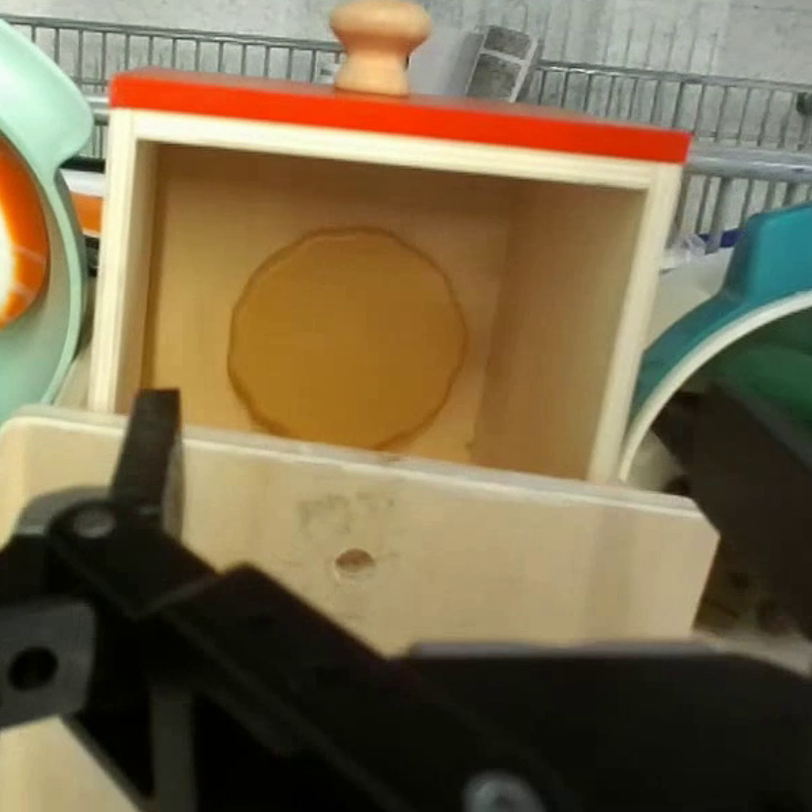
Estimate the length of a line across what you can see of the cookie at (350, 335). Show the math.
Real span: about 6.7 cm
Opposite edges: (230, 318), (467, 352)
Span in the image = sqrt((467 - 230)^2 + (352 - 318)^2) = 239 px
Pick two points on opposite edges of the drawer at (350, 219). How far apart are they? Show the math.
Real span: about 11.0 cm
Opposite edges: (106, 183), (659, 266)
Span in the image = sqrt((659 - 106)^2 + (266 - 183)^2) = 559 px
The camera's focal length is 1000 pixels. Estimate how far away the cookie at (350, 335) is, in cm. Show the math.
Depth = focal length * real span / span in the image = 1000 * 6.7 / 239 = 28.0 cm
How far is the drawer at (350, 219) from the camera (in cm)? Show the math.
Depth = focal length * real span / span in the image = 1000 * 11.0 / 559 = 19.7 cm
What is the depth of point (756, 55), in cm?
96.2
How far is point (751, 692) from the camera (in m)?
0.090
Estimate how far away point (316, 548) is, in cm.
20.2
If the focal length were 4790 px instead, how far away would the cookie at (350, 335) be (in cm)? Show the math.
Depth = focal length * real span / span in the image = 4790 * 6.7 / 239 = 134.3 cm
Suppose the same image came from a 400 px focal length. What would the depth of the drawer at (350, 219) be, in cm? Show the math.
Depth = focal length * real span / span in the image = 400 * 11.0 / 559 = 7.9 cm
